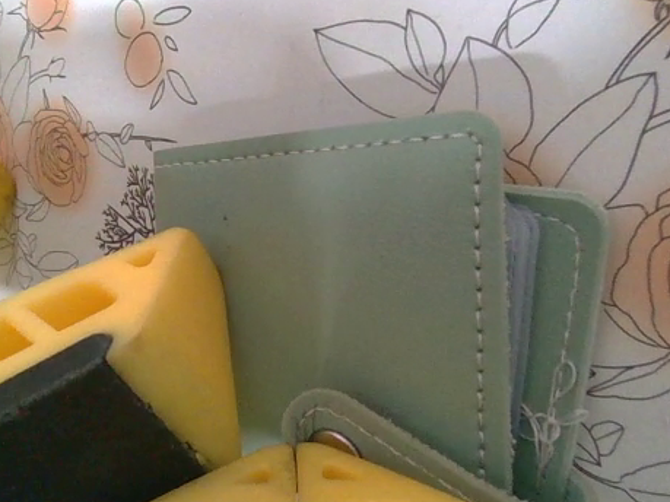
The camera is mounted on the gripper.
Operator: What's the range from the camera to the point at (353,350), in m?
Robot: 0.089 m
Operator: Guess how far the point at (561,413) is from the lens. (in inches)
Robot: 3.5 in
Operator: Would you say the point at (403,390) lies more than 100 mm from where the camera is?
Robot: no
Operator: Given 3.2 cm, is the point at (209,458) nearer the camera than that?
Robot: no
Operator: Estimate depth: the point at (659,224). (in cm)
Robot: 8.0 cm
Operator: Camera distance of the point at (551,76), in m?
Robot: 0.083 m
